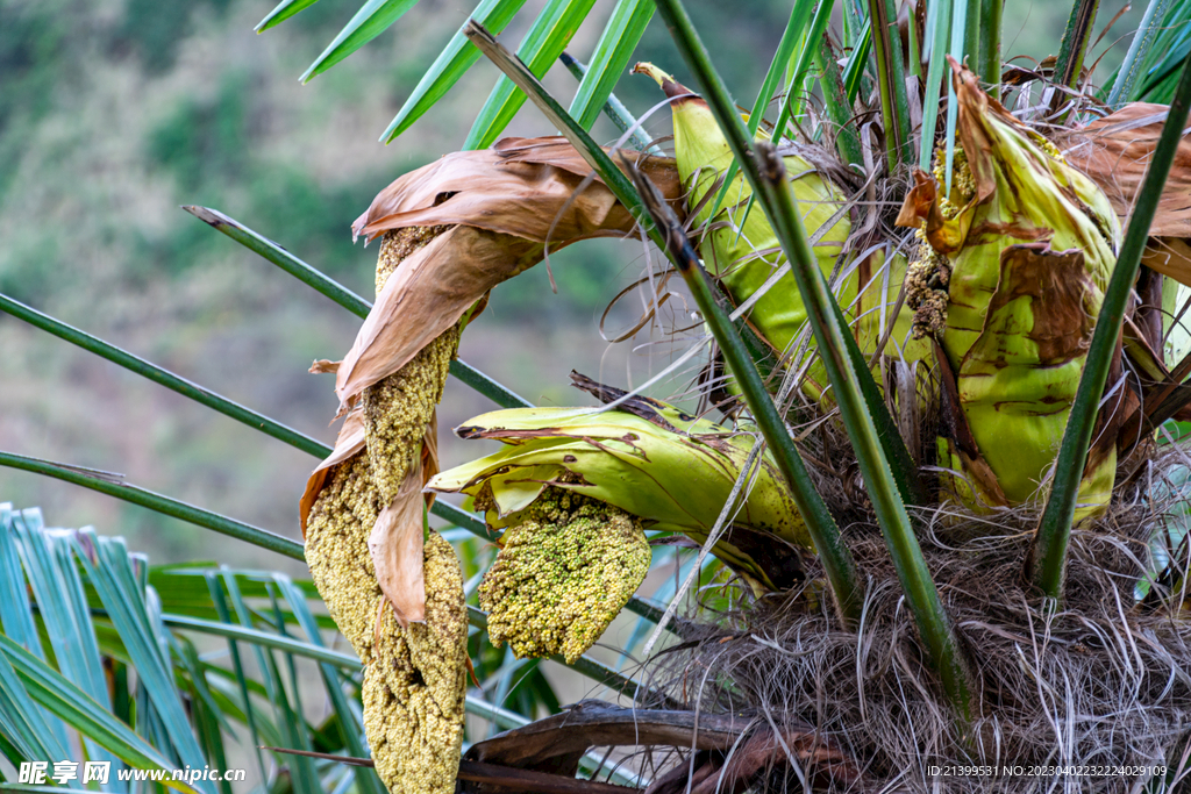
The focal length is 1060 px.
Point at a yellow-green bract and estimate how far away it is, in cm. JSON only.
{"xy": [1015, 303], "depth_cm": 66.8}
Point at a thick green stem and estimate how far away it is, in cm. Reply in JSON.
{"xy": [867, 441], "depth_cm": 58.4}
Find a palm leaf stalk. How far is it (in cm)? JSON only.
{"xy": [763, 413], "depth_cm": 60.8}
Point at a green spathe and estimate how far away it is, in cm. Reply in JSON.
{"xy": [634, 476], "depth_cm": 71.2}
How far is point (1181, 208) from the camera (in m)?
0.707
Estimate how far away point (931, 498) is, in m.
0.768
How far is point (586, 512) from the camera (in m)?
0.712
